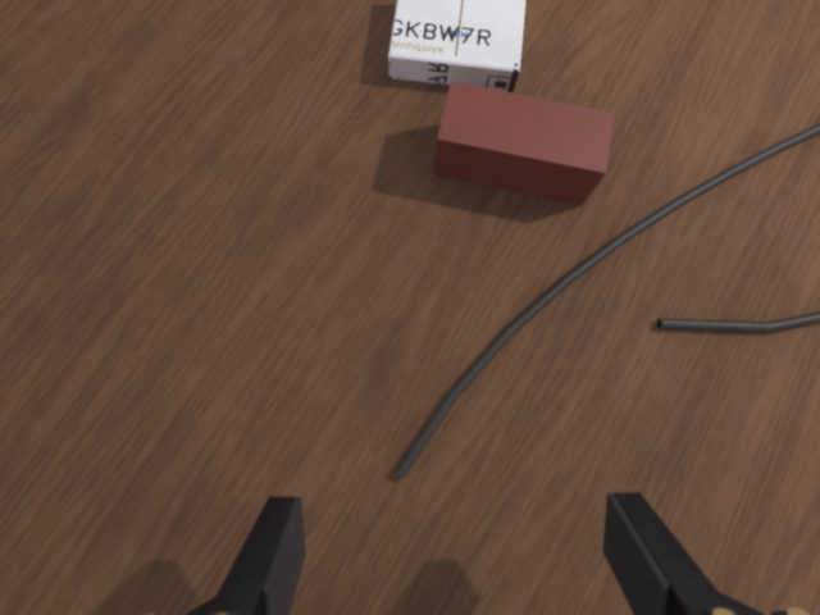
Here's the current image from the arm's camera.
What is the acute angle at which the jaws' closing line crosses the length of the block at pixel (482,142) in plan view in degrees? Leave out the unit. 13
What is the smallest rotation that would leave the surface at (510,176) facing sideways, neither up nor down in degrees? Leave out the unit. 0
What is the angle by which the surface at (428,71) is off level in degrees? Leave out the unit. 90
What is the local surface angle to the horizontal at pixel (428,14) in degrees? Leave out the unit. 0
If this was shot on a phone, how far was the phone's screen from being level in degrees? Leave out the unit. 14
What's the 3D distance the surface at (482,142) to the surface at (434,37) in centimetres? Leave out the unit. 6.5
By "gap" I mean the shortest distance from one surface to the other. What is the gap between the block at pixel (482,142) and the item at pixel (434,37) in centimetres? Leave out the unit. 2.0
